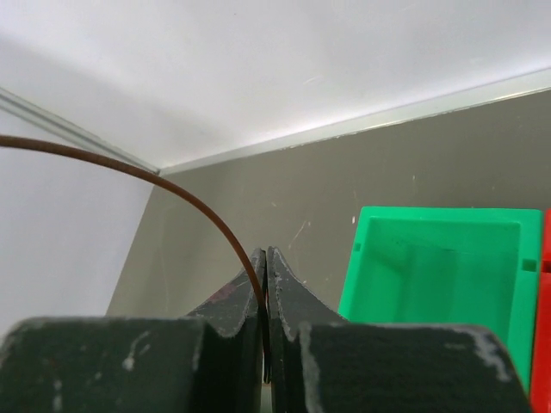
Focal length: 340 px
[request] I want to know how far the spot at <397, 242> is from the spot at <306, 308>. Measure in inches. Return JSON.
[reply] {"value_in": 8.6}
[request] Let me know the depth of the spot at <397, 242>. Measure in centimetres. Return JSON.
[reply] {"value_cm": 27.9}
